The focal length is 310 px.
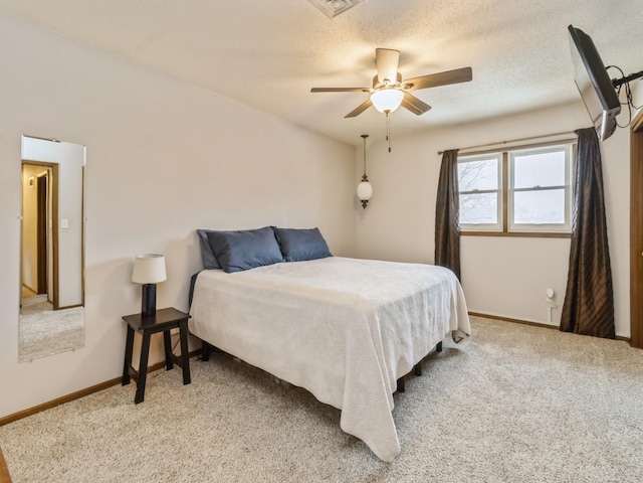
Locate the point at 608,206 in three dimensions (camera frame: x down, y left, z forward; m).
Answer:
(-0.35, -2.87, 3.08)

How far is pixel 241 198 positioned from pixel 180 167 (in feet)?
2.25

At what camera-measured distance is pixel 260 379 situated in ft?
7.73

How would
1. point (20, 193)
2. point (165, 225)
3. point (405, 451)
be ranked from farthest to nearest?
point (165, 225) > point (20, 193) > point (405, 451)

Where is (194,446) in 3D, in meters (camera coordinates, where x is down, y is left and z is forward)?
(1.09, 0.68, 1.65)

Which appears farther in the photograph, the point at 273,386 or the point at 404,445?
the point at 273,386

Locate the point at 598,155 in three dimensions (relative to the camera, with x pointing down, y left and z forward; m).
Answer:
(-0.85, -2.75, 3.06)

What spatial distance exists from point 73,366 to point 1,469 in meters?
1.31

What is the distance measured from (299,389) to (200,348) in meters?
1.14

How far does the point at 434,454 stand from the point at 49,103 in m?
3.11

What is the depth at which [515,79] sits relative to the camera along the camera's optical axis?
269 centimetres

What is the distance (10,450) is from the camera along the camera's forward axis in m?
1.62

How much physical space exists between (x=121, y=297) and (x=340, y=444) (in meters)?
1.89

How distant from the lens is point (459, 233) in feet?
13.0

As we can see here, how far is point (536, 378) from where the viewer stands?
2318 millimetres

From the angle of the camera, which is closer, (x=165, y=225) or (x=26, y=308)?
(x=26, y=308)

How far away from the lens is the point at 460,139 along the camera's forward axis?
155 inches

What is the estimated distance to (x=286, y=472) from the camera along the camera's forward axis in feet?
4.84

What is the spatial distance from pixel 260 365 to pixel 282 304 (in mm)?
478

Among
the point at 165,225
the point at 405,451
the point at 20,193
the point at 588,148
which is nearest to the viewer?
the point at 405,451

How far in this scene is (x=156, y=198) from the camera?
2.54 meters

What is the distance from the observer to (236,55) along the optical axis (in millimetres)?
2311

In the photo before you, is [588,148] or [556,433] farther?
[588,148]
